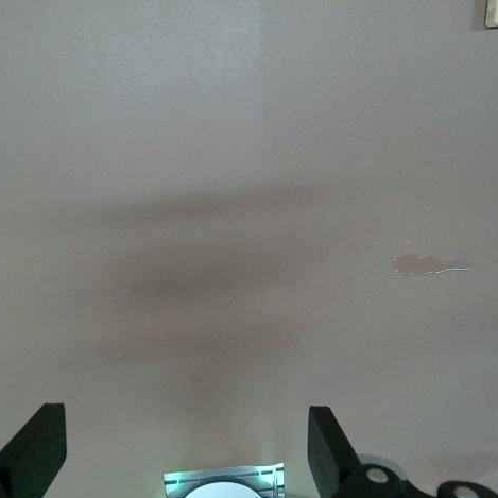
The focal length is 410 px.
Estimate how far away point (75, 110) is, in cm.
46.4
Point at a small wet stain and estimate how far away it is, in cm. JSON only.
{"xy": [410, 264], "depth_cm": 54.8}
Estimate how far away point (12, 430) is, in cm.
60.8
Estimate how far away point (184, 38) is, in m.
0.444
